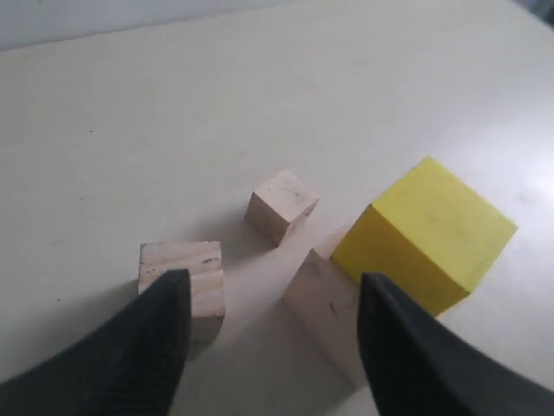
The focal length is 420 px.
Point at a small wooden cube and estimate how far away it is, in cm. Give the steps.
Location: (281, 204)
Opposite edges: (259, 229), (301, 182)
Apparent size = sqrt((301 - 259)**2 + (229 - 182)**2) = 63 px
Real size ~ 5.0 cm
Distance from the camera = focal length * real size / apparent size = 420 * 5.0 / 63 = 33.3 cm
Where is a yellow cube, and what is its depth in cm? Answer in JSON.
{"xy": [429, 233], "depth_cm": 20.5}
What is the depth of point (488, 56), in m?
0.61
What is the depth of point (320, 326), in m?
0.29
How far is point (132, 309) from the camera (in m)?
0.09
